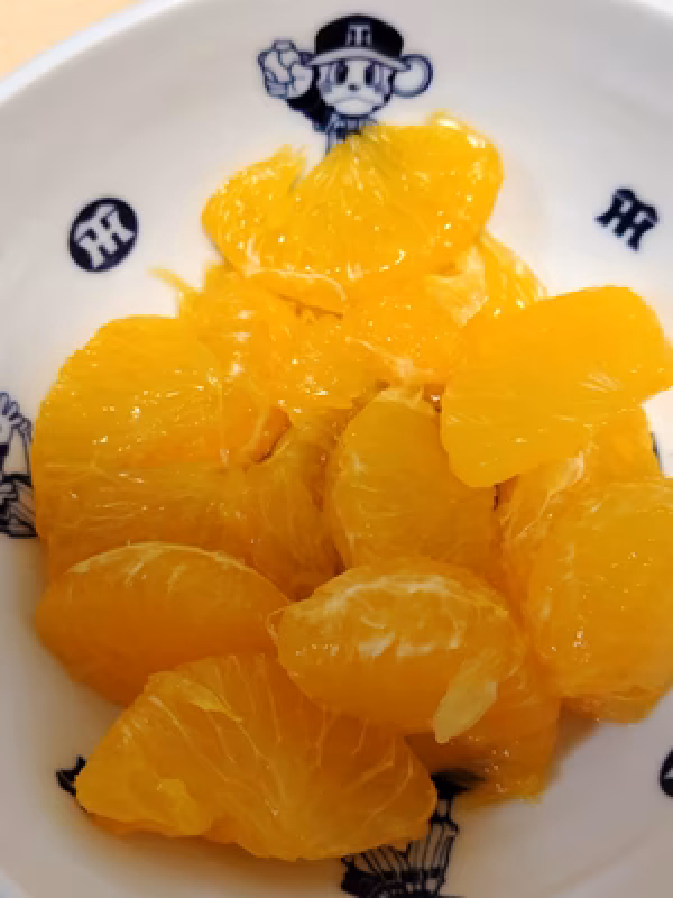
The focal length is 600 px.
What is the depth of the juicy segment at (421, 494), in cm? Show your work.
Edges: (403, 391), (403, 557)
Physical span ≈ 4.2 cm
Span in the image = 557 - 391 = 166 px
Distance from the camera = focal length × physical span / span in the image = 600 × 4.2 / 166 = 15.2 cm
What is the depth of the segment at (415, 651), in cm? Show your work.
Edges: (278, 651), (524, 651)
Physical span ≈ 5.9 cm
Span in the image = 524 - 278 = 246 px
Distance from the camera = focal length × physical span / span in the image = 600 × 5.9 / 246 = 14.4 cm
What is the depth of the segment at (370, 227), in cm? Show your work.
Edges: (228, 263), (500, 156)
Physical span ≈ 7.7 cm
Span in the image = √((500 - 228)² + (263 - 156)²) = 292 px
Distance from the camera = focal length × physical span / span in the image = 600 × 7.7 / 292 = 15.8 cm
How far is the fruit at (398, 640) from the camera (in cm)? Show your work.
Edges: (277, 651), (523, 651)
Physical span ≈ 5.9 cm
Span in the image = 523 - 277 = 246 px
Distance from the camera = focal length × physical span / span in the image = 600 × 5.9 / 246 = 14.4 cm
